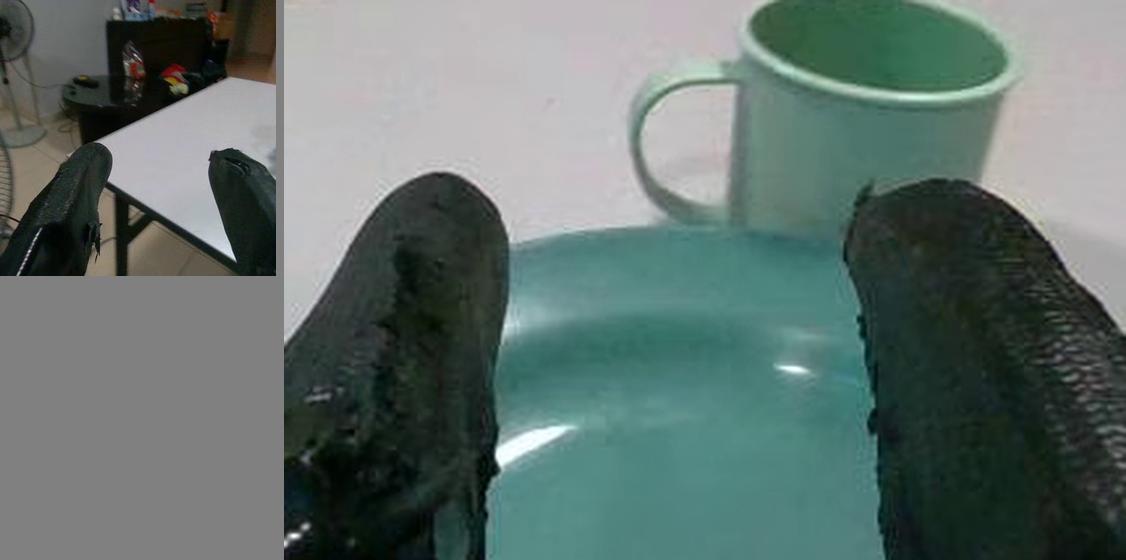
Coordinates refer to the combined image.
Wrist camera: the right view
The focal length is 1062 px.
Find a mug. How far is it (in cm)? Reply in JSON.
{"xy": [853, 103], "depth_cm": 28.3}
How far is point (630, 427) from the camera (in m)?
0.269
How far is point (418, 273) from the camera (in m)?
0.078
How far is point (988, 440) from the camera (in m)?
0.066
